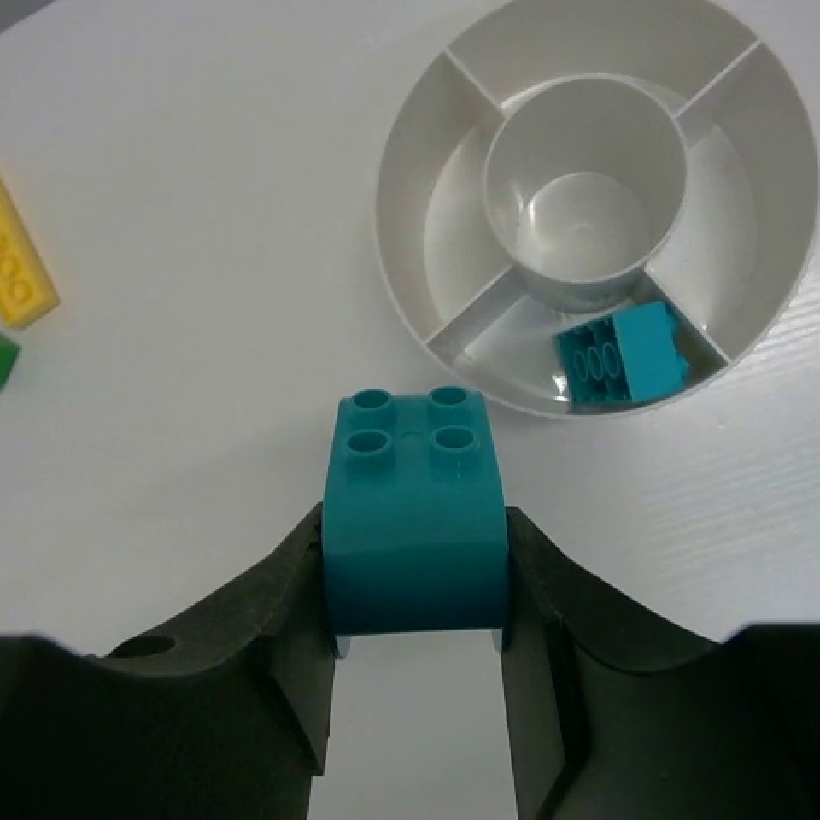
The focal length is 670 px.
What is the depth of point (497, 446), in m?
0.330
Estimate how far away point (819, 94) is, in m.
0.292
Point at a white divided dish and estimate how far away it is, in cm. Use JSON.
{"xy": [595, 158], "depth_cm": 26.4}
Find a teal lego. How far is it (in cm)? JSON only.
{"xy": [415, 542], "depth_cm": 11.0}
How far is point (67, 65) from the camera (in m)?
0.371
